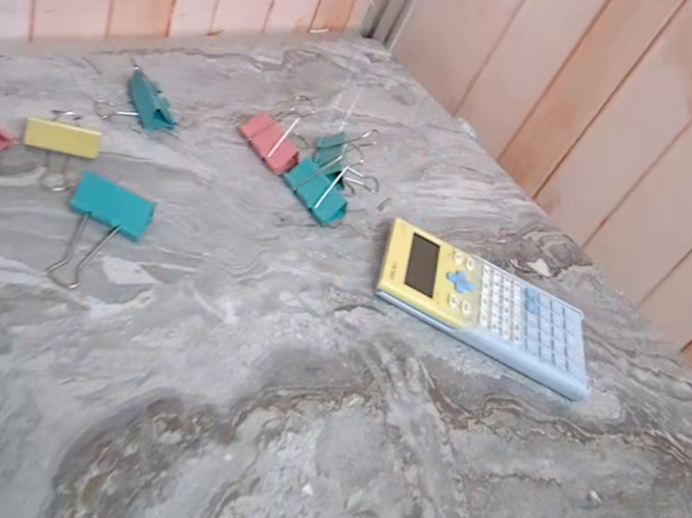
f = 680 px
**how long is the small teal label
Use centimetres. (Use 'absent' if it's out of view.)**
absent

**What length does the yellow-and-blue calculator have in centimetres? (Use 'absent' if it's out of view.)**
approx. 15.9 cm

